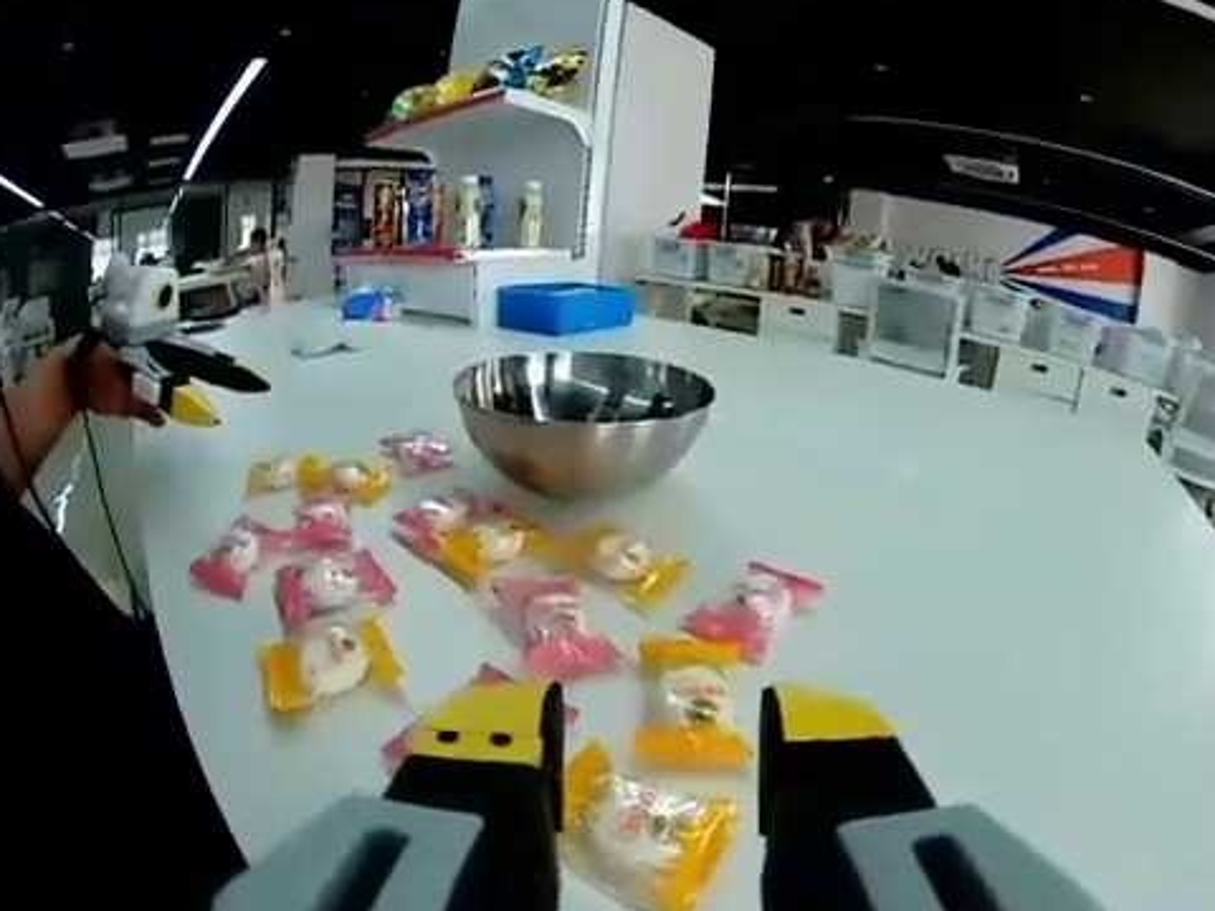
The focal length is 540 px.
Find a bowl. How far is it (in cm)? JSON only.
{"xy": [575, 426], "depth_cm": 31.8}
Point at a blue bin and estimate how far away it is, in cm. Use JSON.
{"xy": [565, 307], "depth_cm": 104.6}
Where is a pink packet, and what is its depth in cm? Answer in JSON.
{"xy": [768, 598], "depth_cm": 28.9}
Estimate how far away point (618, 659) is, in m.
0.250
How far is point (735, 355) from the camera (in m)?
1.003
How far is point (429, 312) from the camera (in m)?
1.188
